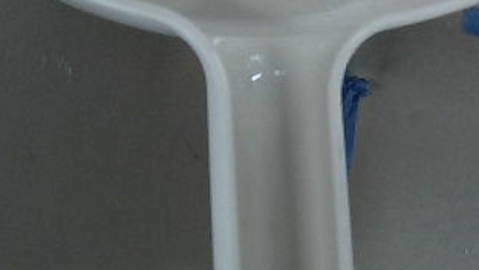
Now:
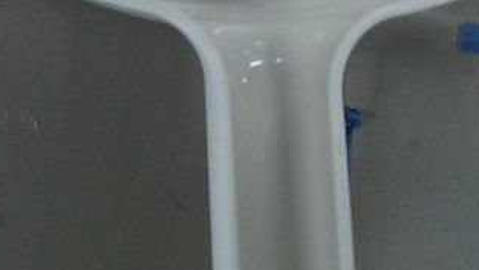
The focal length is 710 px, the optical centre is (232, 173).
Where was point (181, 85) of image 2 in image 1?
hidden
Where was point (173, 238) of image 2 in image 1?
[188, 186]
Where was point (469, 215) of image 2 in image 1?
[460, 185]
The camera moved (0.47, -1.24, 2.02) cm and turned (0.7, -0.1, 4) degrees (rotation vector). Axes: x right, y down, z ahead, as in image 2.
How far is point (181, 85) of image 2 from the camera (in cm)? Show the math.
Match in image 1: hidden, so can't triangulate
Depth by eye ≈ 22.4 cm
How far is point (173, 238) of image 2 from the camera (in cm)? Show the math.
Match in image 1: (188, 186)
Lens distortion: small
Corrected for the turn = (188, 186) rotated by (-0.7, 0.1, -4) degrees = (191, 198)
Parallax in y = 198 - 238 = -40 px
Pixels from centre = 198 - 173 = 25 px
Depth = (focal length · move down - pixels from centre · move ahead) / parallax = (710 · (-1.24) - 25 · 2.02) / (-40) = (-880.4 - 50.5) / (-40) = -930.9 / (-40) = 23.3 cm
